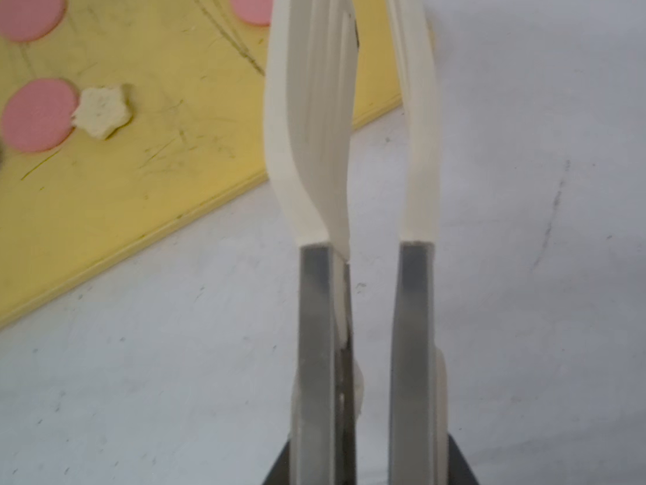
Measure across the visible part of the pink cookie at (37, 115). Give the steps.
True size ≈ 4.2 cm
Edges: (30, 152), (45, 79)
Size in the image = sqrt((45 - 30)^2 + (152 - 79)^2) = 75 px
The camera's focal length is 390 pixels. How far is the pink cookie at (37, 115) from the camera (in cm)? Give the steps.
Depth = focal length * true size / size in the image = 390 * 4.2 / 75 = 21.8 cm
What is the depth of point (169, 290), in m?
0.19
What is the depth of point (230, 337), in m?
0.18
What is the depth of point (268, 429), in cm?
16.9
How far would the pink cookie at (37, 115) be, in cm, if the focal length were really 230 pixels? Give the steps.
Depth = focal length * true size / size in the image = 230 * 4.2 / 75 = 12.9 cm
